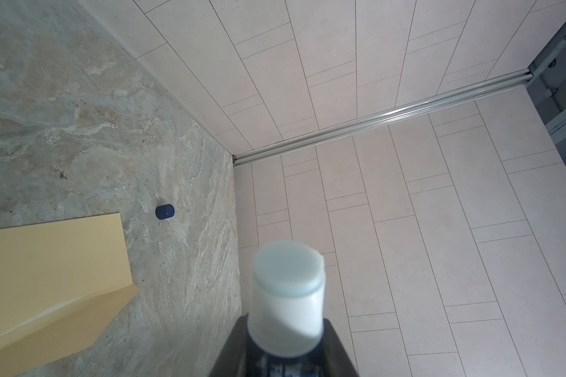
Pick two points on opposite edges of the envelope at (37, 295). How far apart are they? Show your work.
True size ≈ 14.2 cm
Opposite edges: (28, 225), (47, 363)
Apparent size = sqrt((47 - 28)^2 + (363 - 225)^2) = 139 px
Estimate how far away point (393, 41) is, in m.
0.57
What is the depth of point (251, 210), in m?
0.86
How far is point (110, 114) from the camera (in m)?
0.41
